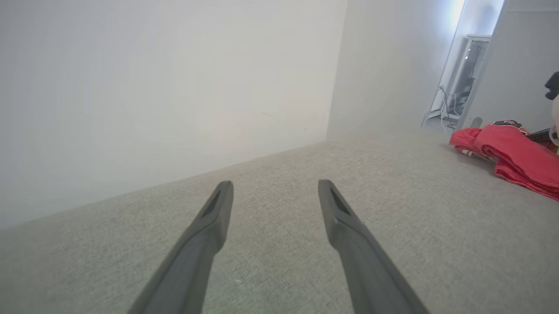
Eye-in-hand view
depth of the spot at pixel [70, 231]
approx. 0.190 meters
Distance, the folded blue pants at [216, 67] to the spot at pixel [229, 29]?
I can't spot any folded blue pants.
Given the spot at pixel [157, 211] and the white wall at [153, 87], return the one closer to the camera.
the spot at pixel [157, 211]
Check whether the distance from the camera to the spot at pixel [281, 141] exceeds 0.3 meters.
yes
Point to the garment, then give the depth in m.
[510, 148], 0.305 meters
